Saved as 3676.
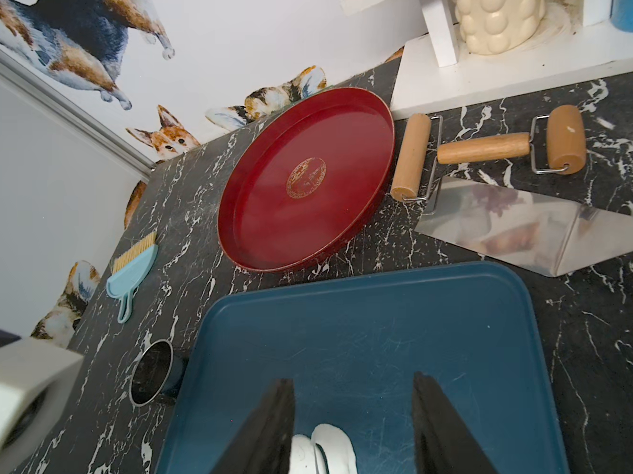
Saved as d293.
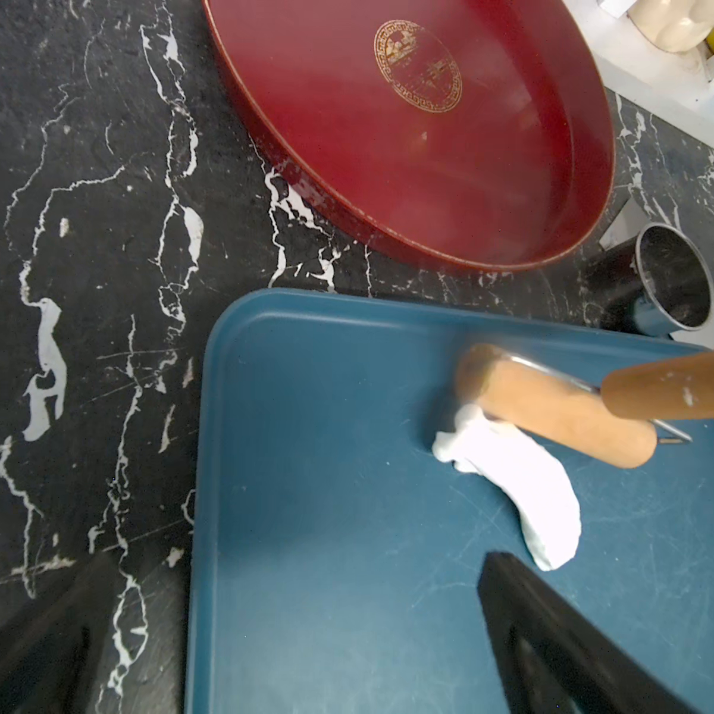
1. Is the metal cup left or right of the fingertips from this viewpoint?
right
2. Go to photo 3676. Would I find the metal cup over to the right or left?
left
